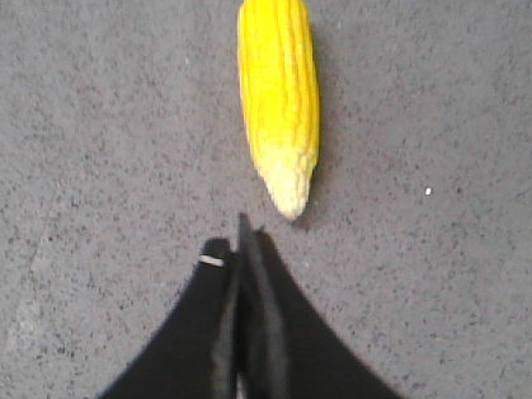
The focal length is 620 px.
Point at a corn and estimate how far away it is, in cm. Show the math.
Location: (277, 69)
Endpoints: (243, 106), (317, 96)
Apparent span = √((317 − 243)² + (106 − 96)²) = 75 px
Physical span ≈ 4.5 cm
Depth = focal length × physical span / apparent span = 620 × 4.5 / 75 = 37.2 cm
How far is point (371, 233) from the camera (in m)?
0.347
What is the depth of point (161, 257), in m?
0.341
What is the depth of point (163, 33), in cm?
47.9
